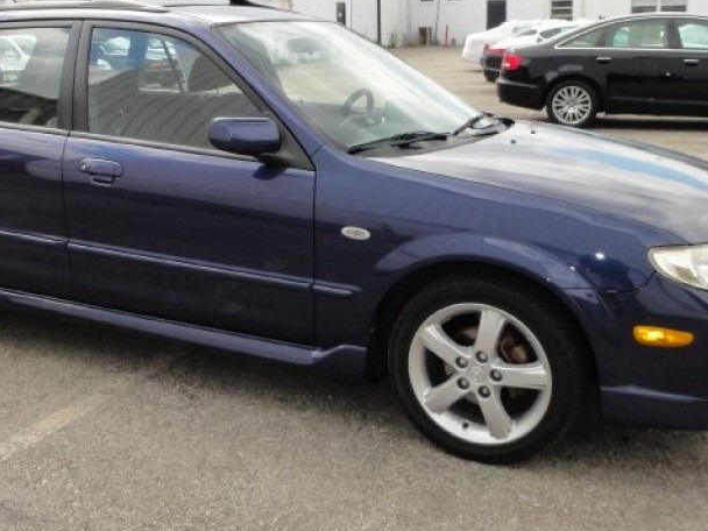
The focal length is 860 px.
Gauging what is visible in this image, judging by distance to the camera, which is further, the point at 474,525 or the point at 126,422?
the point at 126,422

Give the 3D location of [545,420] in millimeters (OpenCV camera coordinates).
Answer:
(629, 508, 2872)

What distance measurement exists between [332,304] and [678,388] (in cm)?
118

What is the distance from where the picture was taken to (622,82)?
35.2 ft

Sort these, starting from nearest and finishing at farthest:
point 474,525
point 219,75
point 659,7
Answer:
1. point 474,525
2. point 219,75
3. point 659,7

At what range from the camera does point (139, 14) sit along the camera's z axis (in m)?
3.54

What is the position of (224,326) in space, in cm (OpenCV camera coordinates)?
(-51, 24, 337)

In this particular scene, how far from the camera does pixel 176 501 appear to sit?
280 cm

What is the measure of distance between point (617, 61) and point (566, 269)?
8781 mm

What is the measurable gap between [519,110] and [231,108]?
1059cm

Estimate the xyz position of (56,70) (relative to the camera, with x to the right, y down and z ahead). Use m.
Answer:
(-1.30, -0.85, 3.65)

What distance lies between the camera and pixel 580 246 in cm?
272

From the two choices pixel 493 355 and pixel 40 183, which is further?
pixel 40 183

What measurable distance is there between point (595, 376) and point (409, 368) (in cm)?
63

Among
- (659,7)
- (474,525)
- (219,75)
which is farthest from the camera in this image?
(659,7)

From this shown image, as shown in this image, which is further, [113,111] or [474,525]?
[113,111]

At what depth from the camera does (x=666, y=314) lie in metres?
2.68

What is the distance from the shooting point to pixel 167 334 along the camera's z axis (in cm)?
349

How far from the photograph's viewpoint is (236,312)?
3.30 meters

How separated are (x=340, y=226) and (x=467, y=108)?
1.40 metres

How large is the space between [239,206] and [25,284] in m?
1.26

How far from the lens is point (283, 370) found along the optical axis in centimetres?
378

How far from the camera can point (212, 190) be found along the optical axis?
322 cm
